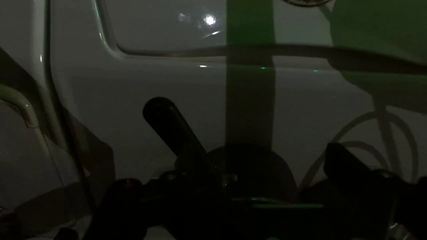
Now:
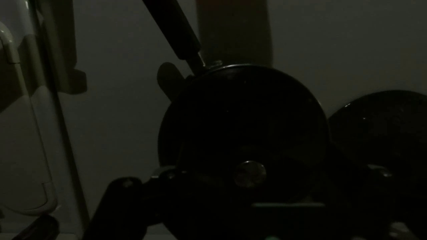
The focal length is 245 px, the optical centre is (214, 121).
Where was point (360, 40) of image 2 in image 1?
[355, 134]
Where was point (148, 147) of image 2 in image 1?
hidden
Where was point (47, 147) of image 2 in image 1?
[67, 186]
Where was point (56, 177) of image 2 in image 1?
[75, 205]
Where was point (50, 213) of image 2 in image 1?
[71, 227]
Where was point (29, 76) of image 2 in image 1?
[49, 137]
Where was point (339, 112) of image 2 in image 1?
[324, 181]
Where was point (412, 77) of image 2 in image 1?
[388, 162]
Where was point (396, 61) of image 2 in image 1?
[379, 151]
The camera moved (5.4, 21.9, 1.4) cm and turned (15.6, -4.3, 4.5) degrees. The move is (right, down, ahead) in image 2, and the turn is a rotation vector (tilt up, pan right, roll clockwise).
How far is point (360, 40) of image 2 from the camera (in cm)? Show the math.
In image 1: (355, 134)
Lens distortion: small
Corrected for the turn = (355, 134) rotated by (-15.6, 4.3, -4.5) degrees = (392, 193)
Parallax in y = 193 - 40 = 153 px
Pixels from centre = 193 - 121 = 72 px
Depth = (focal length · move down - pixels from centre · move ahead) / parallax = (245 · 21.9 - 72 · 1.4) / 153 = (5365.5 - 100.8) / 153 = 5264.7 / 153 = 34.4 cm
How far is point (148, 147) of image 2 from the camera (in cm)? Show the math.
In image 1: hidden, so can't triangulate
Estimated depth ≈ 40.6 cm
